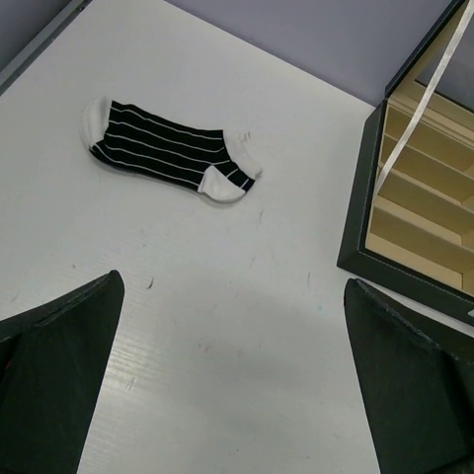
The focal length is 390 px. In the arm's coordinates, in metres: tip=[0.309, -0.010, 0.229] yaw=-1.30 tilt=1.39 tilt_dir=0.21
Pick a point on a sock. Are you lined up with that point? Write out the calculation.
Sock: pixel (208, 162)
Spot straight below the gripper: (158, 375)
Offset right in the picture ≈ 0.024 m
Offset up in the picture ≈ 0.225 m
Picture right, in the arm's axes = (cos(yaw), sin(yaw)) = (cos(-1.30), sin(-1.30)) = (0.267, -0.964)
Picture up, in the arm's axes = (-sin(yaw), cos(yaw)) = (0.964, 0.267)
Move = offset right × picture right + offset up × picture up = 0.024 × (0.267, -0.964) + 0.225 × (0.964, 0.267) = (0.223, 0.037) m
Goal = tip + move = (0.309, -0.010) + (0.223, 0.037) = (0.532, 0.027) m
Length of the move = √(0.223² + 0.037²) = 0.226 m
Lined up (within 0.02 m)? 0.226 ≥ 0.02, so no
